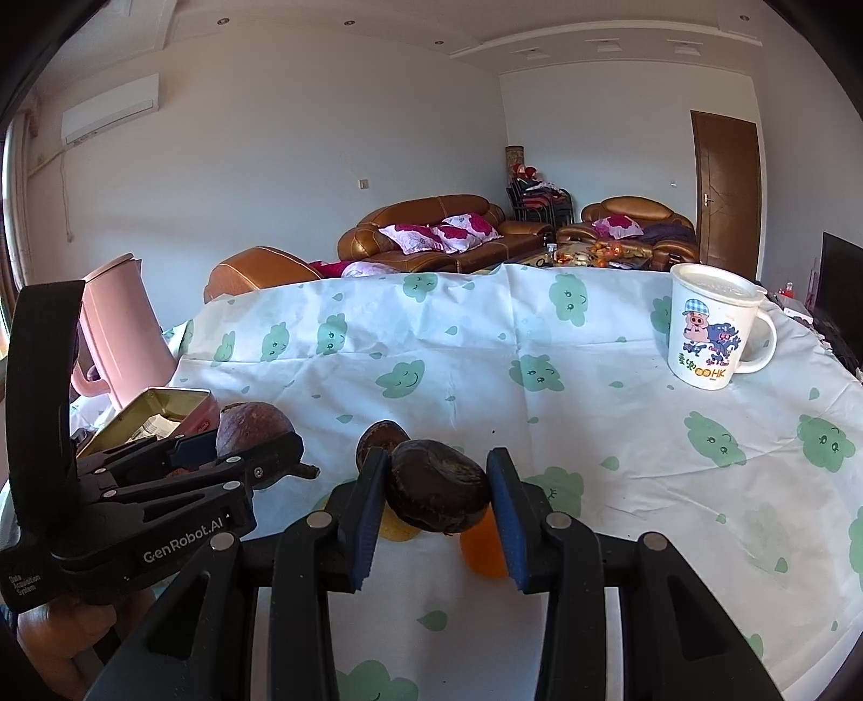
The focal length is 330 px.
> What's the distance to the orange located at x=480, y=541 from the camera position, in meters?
0.138 meters.
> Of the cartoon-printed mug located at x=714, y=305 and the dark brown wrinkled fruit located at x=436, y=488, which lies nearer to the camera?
The dark brown wrinkled fruit.
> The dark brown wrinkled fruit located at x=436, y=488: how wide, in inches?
1.3 inches.
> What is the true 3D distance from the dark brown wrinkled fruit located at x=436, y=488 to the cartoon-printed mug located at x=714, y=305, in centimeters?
25.8 centimeters.
